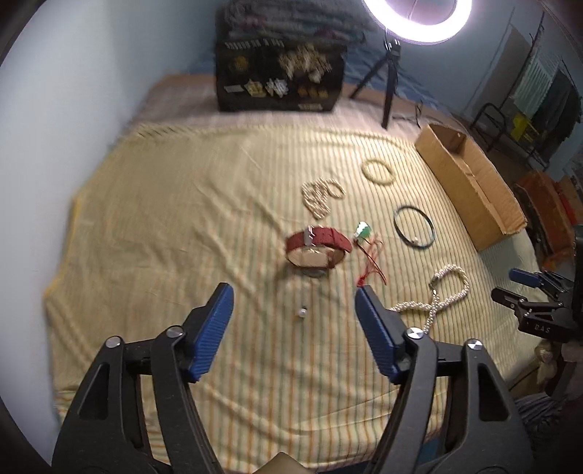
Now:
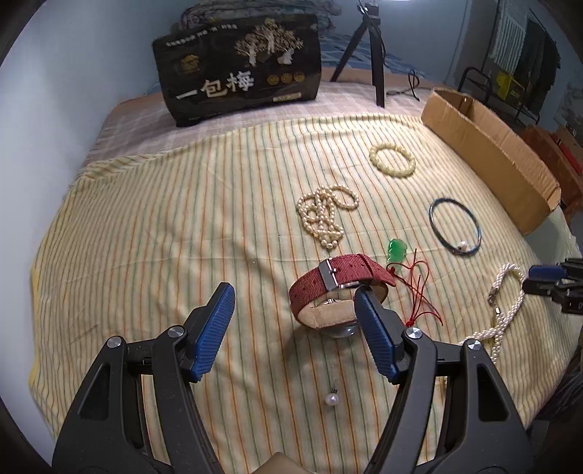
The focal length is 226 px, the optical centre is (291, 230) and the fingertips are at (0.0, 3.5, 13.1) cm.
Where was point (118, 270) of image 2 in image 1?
[167, 207]
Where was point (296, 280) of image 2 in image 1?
[293, 233]
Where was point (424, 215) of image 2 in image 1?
[390, 213]
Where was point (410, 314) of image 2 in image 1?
[364, 272]
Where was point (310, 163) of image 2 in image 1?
[316, 161]
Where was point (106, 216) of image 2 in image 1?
[157, 168]
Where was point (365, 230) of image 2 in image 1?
[345, 213]
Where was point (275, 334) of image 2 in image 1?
[273, 262]
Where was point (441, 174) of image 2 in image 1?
[415, 188]
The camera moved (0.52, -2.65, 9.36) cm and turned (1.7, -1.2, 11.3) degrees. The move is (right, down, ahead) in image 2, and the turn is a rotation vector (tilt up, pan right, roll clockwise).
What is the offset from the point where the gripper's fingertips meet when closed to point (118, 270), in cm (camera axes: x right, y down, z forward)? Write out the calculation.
In image 1: (167, 207)
Lens distortion: too large to triangulate
Estimated depth ≈ 15.5 cm
Right of the camera ≈ -15.5 cm
Down from the camera ≈ 3.6 cm
From the fingertips = (right, down, depth) - fingertips = (-15.5, 3.6, 15.5) - (0.0, 3.5, 13.1) = (-15.5, 0.1, 2.4) cm
Between the fingers? no
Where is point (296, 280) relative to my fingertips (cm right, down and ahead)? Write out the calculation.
In image 1: (293, 233)
Lens distortion: small
Corrected for the turn = (293, 233) rotated by (-1.7, 1.2, -11.3) degrees = (299, 239)
Shift in y = 239 - 280 = -41 px
Pixels from centre = 239 - 230 = 9 px
Depth = (focal length * move down - pixels from centre * move ahead) / shift = (226 * (-2.65) - 9 * 9.36) / (-41) = (-598.9 - 84.24) / (-41) = -683.14 / (-41) = 16.7 cm
Right of the camera = (x - centre x) * depth / focal length = (296 - 291) * 16.7 / 226 = 0.4 cm
Down from the camera = (y - centre y) * depth / focal length = (280 - 230) * 16.7 / 226 = 3.7 cm
From the fingertips = (right, down, depth) - fingertips = (0.4, 3.7, 16.7) - (0.0, 3.5, 13.1) = (0.4, 0.2, 3.6) cm
Between the fingers? no
